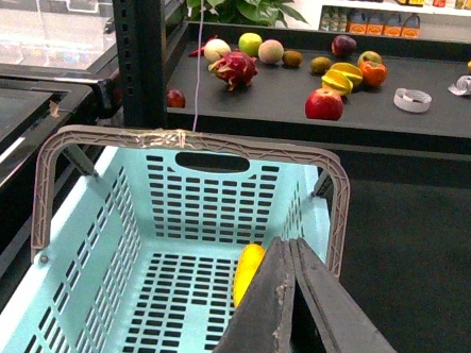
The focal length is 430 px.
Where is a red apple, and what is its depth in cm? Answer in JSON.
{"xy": [322, 104], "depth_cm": 108.7}
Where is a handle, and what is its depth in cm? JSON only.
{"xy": [71, 134], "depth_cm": 38.7}
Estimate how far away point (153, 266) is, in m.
0.659
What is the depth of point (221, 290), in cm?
63.0
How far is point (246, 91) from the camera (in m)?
1.244
